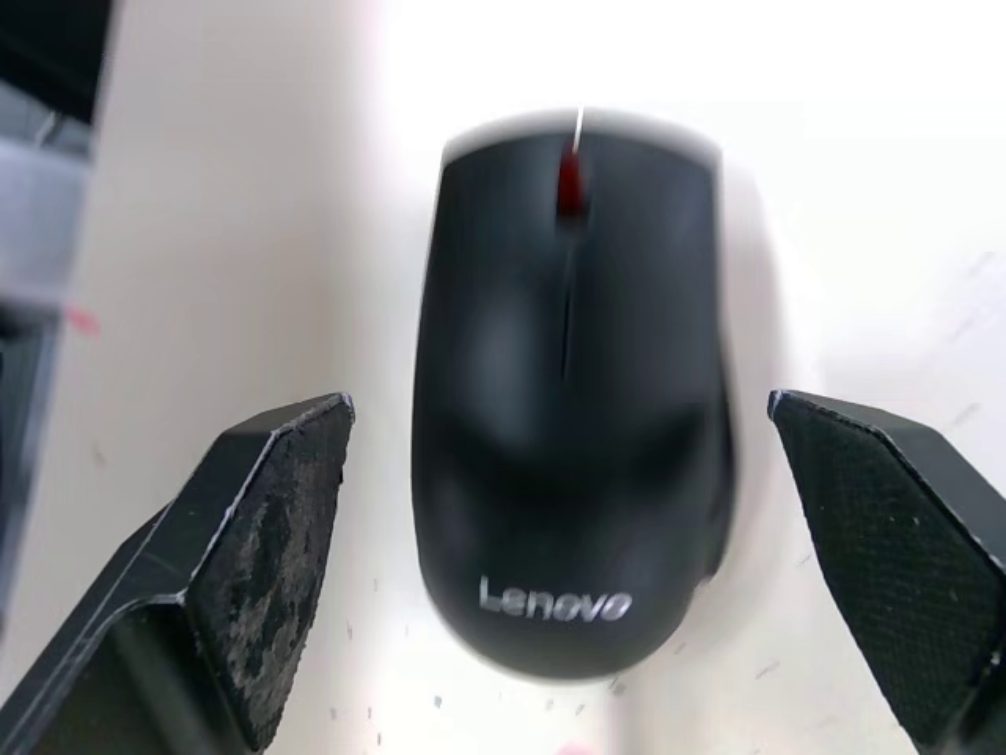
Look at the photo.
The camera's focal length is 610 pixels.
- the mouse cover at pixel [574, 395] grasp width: 2.4 in
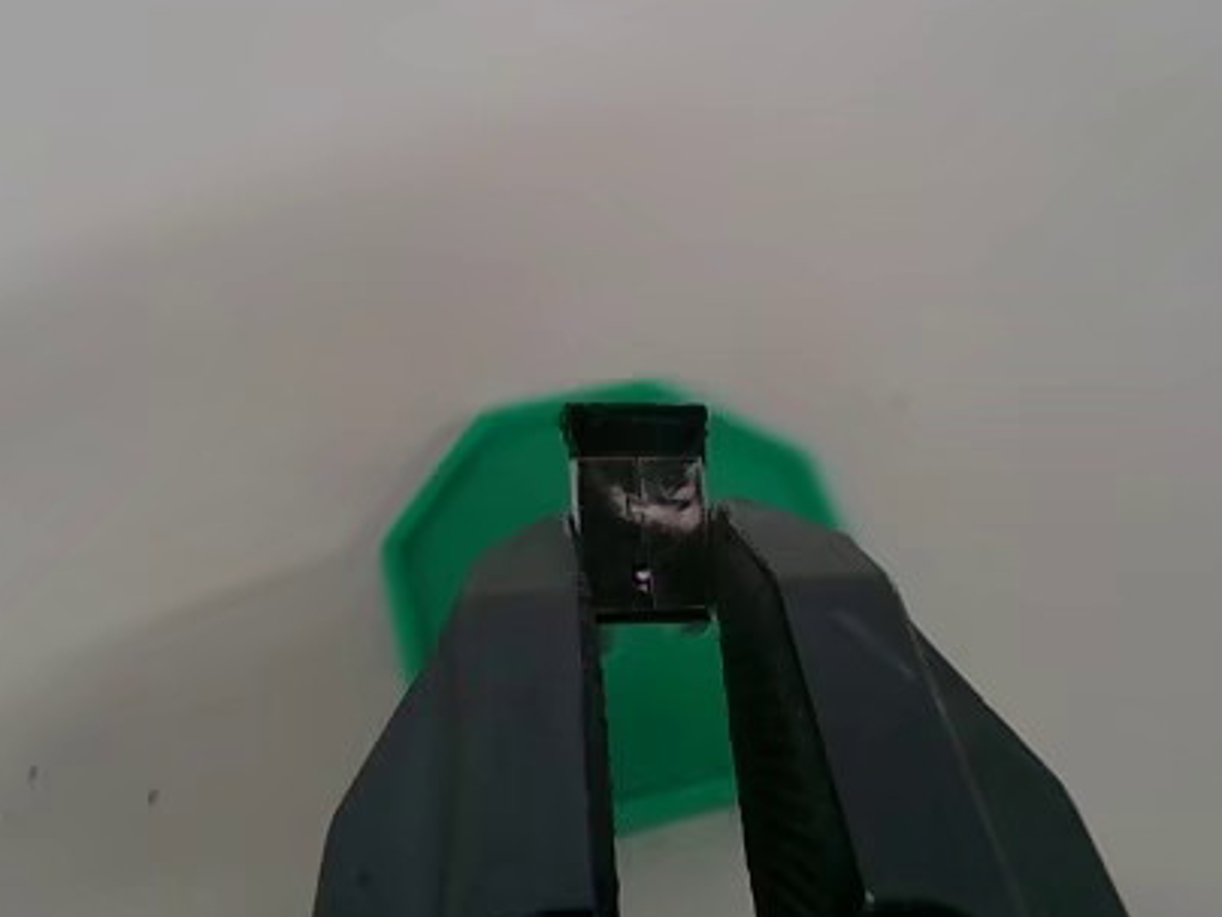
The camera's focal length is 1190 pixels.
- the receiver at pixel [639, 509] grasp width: 0.5 in
